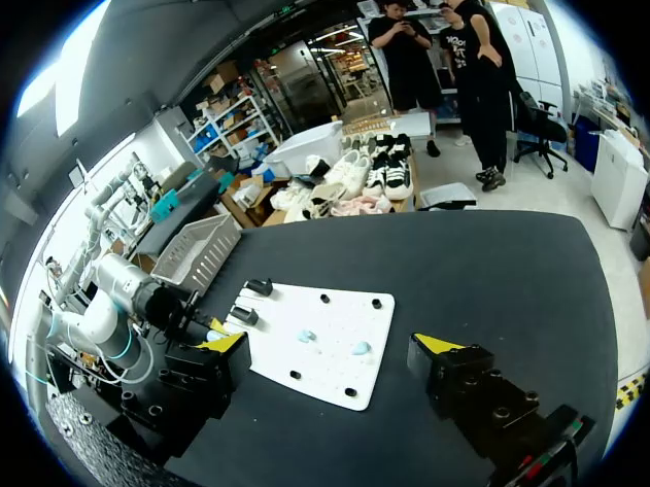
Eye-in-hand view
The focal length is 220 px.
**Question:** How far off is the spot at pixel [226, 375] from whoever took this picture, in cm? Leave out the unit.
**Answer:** 6.9

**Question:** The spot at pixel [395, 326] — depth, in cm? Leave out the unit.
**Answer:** 25.4

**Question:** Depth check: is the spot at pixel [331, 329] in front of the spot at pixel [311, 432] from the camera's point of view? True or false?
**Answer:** false

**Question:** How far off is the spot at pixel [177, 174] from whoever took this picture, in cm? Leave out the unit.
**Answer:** 297.9

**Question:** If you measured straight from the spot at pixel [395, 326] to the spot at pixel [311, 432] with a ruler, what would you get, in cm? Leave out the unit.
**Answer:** 17.6

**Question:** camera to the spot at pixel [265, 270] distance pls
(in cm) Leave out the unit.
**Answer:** 44.6

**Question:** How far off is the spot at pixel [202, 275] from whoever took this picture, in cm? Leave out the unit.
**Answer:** 48.3

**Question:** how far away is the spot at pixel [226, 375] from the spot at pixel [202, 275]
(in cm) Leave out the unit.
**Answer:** 49.6

